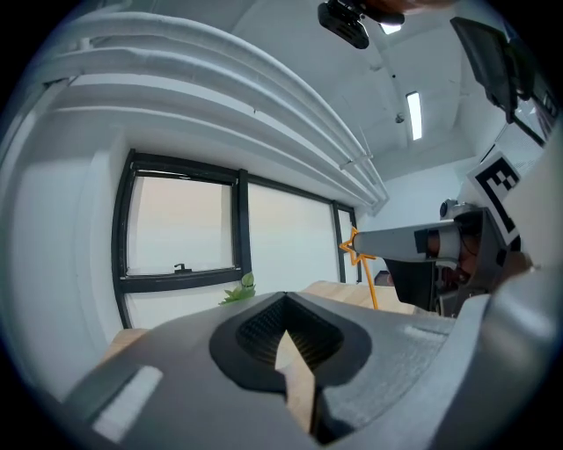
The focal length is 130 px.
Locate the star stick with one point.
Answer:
[355, 250]

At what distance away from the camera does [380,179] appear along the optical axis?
71.47 inches

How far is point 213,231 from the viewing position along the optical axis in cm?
91.8

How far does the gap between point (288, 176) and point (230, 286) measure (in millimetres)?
1111

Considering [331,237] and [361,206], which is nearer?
[331,237]

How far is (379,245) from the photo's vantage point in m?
0.111

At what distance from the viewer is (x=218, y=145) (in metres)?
0.750

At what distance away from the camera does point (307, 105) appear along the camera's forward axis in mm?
678

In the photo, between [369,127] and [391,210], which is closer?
[369,127]

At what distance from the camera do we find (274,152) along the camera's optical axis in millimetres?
1043

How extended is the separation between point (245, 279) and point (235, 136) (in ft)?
3.054

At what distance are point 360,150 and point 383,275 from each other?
2730mm

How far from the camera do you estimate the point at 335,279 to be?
6.083 feet

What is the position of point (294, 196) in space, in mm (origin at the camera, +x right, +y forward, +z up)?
(143, 1548, 348)

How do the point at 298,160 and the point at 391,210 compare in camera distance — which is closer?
the point at 298,160

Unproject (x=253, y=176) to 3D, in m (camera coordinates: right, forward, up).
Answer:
(-0.265, 1.182, 0.463)

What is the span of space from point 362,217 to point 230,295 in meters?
2.751

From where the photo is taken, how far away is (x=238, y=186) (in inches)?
41.09
